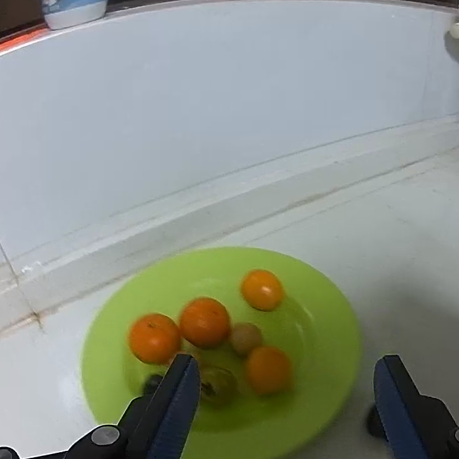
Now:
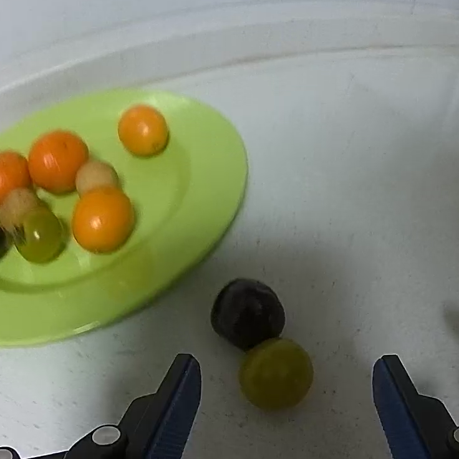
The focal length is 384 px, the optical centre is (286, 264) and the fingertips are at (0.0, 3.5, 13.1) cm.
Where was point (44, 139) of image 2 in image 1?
[192, 306]
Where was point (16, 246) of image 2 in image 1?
[201, 396]
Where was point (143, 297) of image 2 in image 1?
[311, 433]
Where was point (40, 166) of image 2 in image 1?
[194, 329]
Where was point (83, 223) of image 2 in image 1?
[258, 379]
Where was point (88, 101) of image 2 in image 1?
[193, 257]
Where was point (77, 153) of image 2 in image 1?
[223, 317]
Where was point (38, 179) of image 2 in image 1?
[190, 337]
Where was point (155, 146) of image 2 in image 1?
[277, 302]
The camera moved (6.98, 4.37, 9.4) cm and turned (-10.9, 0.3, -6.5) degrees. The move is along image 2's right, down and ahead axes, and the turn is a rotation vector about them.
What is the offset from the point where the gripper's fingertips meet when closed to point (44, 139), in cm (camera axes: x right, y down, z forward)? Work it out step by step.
In image 1: (192, 306)
Lens distortion: too large to triangulate
Estimated depth ≈ 18.0 cm
Right of the camera ≈ -13.9 cm
Down from the camera ≈ -7.2 cm
From the fingertips = (right, down, depth) - fingertips = (-13.9, -7.2, 18.0) - (0.0, 3.5, 13.1) = (-13.9, -10.7, 4.9) cm
Between the fingers? no
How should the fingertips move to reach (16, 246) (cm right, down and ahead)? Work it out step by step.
In image 1: (201, 396)
Lens distortion: too large to triangulate
Estimated depth ≈ 15.8 cm
Right of the camera ≈ -13.6 cm
Down from the camera ≈ -0.9 cm
From the fingertips = (right, down, depth) - fingertips = (-13.6, -0.9, 15.8) - (0.0, 3.5, 13.1) = (-13.6, -4.4, 2.7) cm
Between the fingers? no
